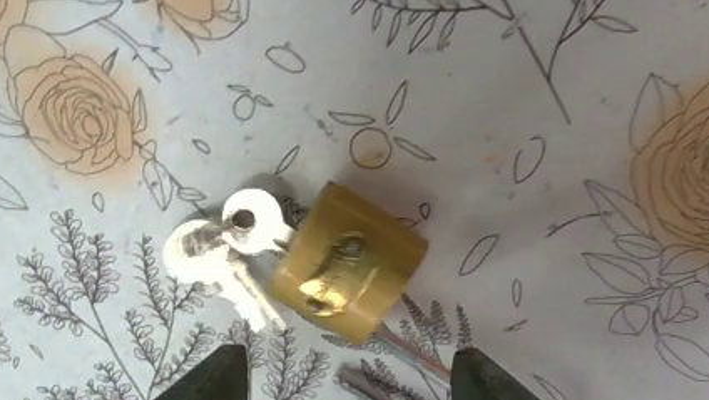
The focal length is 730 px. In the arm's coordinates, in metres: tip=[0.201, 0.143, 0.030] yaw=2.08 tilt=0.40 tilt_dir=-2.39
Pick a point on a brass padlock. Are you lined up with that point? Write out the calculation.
Brass padlock: at (353, 256)
Spot straight below the gripper: (352, 343)
Gap right in the image ≈ 0.001 m
Gap up in the image ≈ 0.020 m
Image right, in the arm's axes = (cos(yaw), sin(yaw)) = (cos(2.08), sin(2.08)) = (-0.487, 0.873)
Image up, in the arm's axes = (-sin(yaw), cos(yaw)) = (-0.873, -0.487)
Move = gap right × image right + gap up × image up = 0.001 × (-0.487, 0.873) + 0.020 × (-0.873, -0.487) = (-0.018, -0.009) m
New position = tip + move = (0.201, 0.143) + (-0.018, -0.009) = (0.183, 0.134) m
Distance to move = √((-0.018)² + (-0.009)²) = 0.02012 m
Lined up (within 0.02 m)? 0.02012 ≥ 0.02, so no
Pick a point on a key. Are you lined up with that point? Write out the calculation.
Key: at (206, 263)
Spot straight below the gripper: (352, 343)
Gap right in the image ≈ -0.037 m
Gap up in the image ≈ 0.007 m
Image right, in the arm's axes = (cos(yaw), sin(yaw)) = (cos(2.08), sin(2.08)) = (-0.487, 0.873)
Image up, in the arm's axes = (-sin(yaw), cos(yaw)) = (-0.873, -0.487)
Move = gap right × image right + gap up × image up = -0.037 × (-0.487, 0.873) + 0.007 × (-0.873, -0.487) = (0.012, -0.036) m
New position = tip + move = (0.201, 0.143) + (0.012, -0.036) = (0.213, 0.107) m
Distance to move = √(0.012² + (-0.036)²) = 0.038 m
Lined up (within 0.02 m)? 0.038 ≥ 0.02, so no
